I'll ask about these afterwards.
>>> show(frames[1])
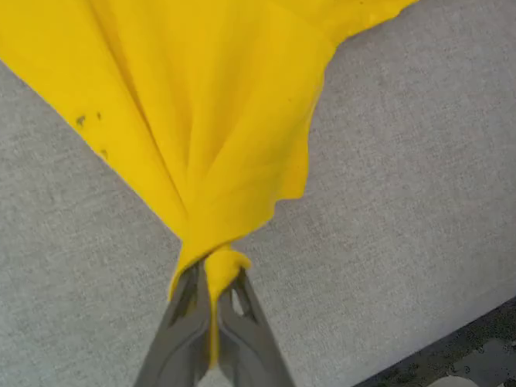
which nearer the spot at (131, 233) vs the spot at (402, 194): the spot at (131, 233)
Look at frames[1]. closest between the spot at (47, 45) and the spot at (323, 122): the spot at (47, 45)
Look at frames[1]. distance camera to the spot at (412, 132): 22 centimeters
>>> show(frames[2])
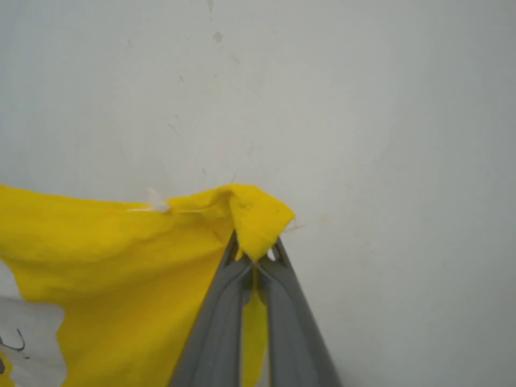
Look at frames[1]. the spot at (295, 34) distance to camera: 20 centimeters
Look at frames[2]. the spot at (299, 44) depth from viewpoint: 42 centimeters
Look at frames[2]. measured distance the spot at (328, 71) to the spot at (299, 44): 6 centimeters
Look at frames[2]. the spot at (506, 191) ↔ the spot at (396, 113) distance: 19 centimeters
